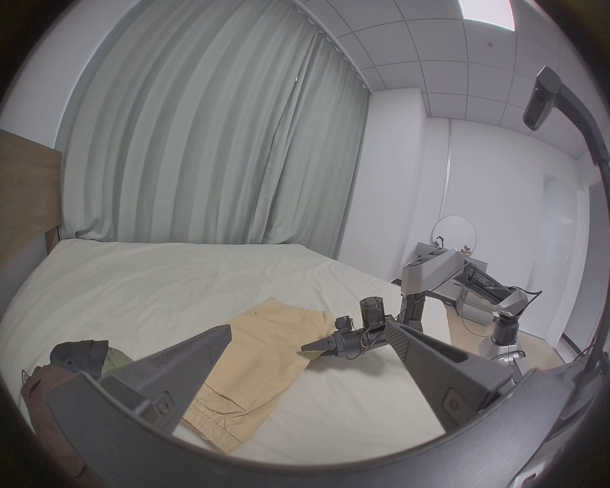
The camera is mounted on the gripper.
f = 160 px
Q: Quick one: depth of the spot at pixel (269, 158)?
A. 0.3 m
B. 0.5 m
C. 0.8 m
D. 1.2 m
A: D. 1.2 m
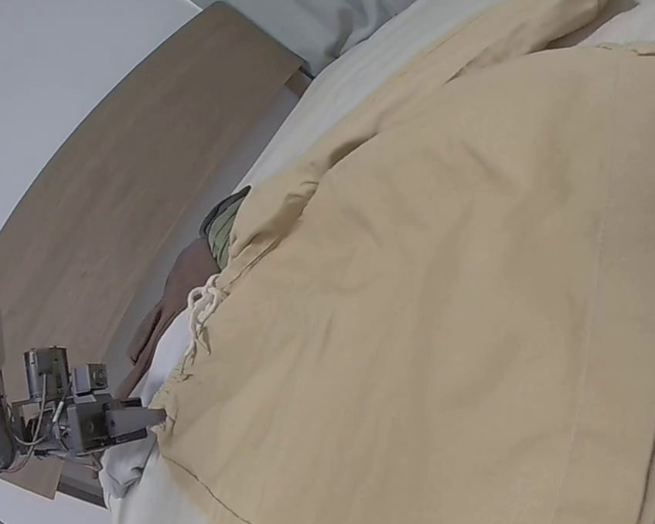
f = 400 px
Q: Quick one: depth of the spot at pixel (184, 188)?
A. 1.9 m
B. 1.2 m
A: B. 1.2 m
